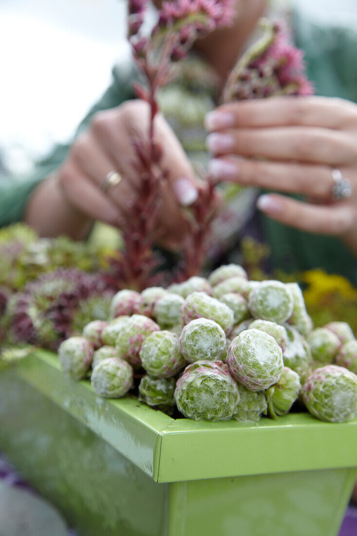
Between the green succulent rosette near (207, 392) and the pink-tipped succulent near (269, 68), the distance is 22 cm.
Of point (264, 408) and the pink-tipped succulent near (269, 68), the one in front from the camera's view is point (264, 408).
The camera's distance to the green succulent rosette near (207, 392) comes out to 25 cm.
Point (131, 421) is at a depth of 26 cm.
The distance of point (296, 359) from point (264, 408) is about 3 cm.
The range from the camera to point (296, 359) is 28 cm.
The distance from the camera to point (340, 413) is 26 cm.
